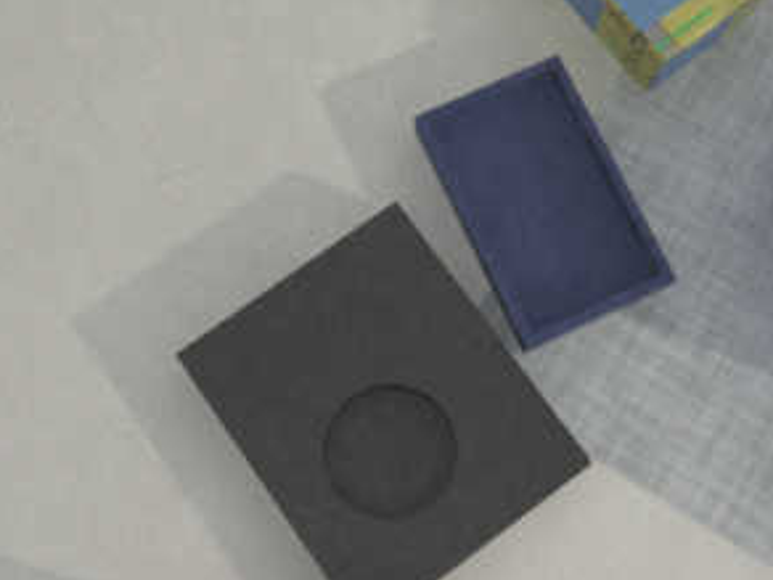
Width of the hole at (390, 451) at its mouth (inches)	1.5 inches
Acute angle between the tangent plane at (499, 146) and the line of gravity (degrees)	90°
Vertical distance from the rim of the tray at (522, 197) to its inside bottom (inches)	0.3 inches
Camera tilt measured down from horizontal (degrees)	79°
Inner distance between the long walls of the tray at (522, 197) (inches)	1.7 inches
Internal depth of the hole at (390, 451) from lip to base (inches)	0.4 inches
